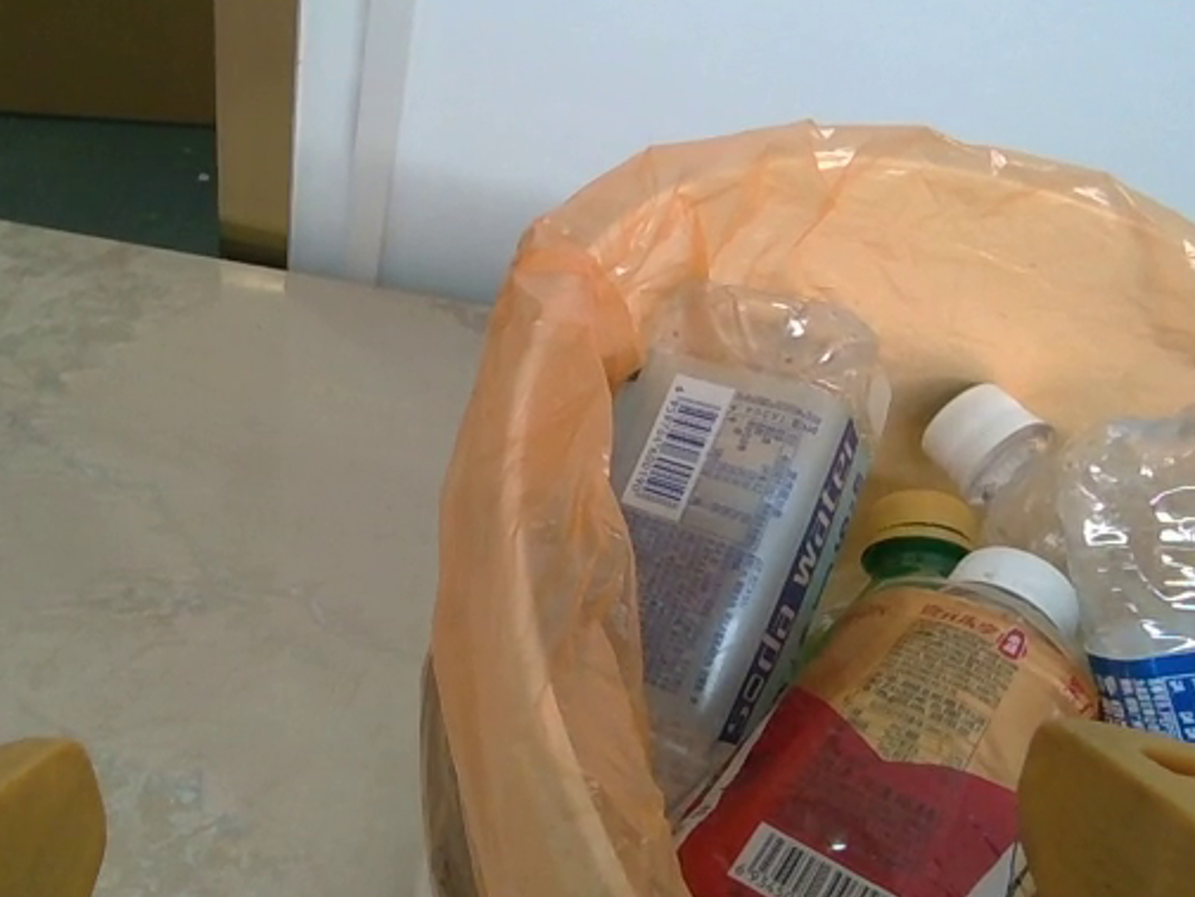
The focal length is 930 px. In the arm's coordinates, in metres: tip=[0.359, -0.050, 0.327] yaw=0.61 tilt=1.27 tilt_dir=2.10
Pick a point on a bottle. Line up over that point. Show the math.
Bottle: pixel (850, 855)
Going straight down, the gripper lands at: (502, 859)
Offset right in the image ≈ 0.065 m
Offset up in the image ≈ 0.018 m
Image right, in the arm's axes = (cos(yaw), sin(yaw)) = (cos(0.61), sin(0.61)) = (0.820, 0.573)
Image up, in the arm's axes = (-sin(yaw), cos(yaw)) = (-0.573, 0.820)
Move = offset right · image right + offset up · image up = 0.065 · (0.820, 0.573) + 0.018 · (-0.573, 0.820) = (0.043, 0.052) m
Goal = tip + move = (0.359, -0.050) + (0.043, 0.052) = (0.402, 0.002) m
Distance to move = √(0.043² + 0.052²) = 0.067 m
Lined up before the move (within 0.02 m)? 0.067 ≥ 0.02, so no
